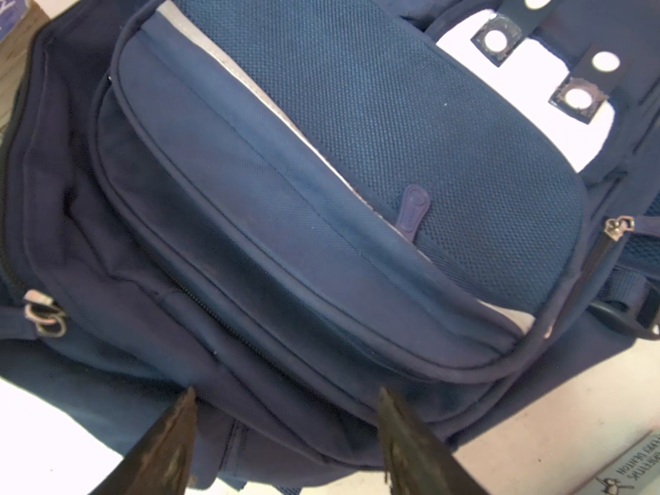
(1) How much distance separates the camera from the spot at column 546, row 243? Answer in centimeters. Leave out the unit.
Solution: 13.9
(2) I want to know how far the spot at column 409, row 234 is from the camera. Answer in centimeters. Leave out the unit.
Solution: 12.4
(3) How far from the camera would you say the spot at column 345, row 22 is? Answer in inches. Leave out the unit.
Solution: 5.8
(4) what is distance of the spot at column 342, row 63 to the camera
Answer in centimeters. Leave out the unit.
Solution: 14.1
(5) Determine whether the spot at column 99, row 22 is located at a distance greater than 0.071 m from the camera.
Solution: Yes
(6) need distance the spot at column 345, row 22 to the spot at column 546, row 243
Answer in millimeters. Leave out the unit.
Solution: 140
